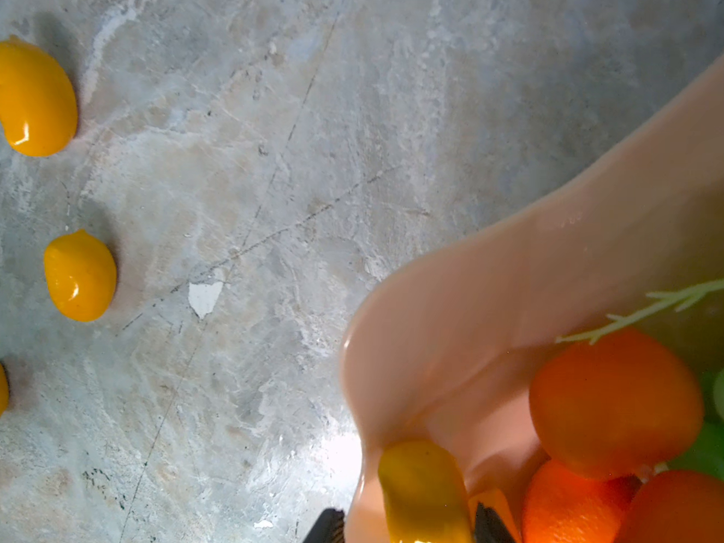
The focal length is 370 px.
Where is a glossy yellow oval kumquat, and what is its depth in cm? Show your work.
Position in the image: (425, 522)
Opposite edges: (386, 520), (467, 506)
Size in pixels = √((467 − 386)² + (520 − 506)²) = 82 px
Real size ≈ 2.2 cm
Depth = focal length × real size ÷ size in pixels = 370 × 2.2 ÷ 82 = 9.9 cm
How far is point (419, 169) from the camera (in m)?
0.133
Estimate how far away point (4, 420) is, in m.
0.223
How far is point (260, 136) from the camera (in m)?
0.145
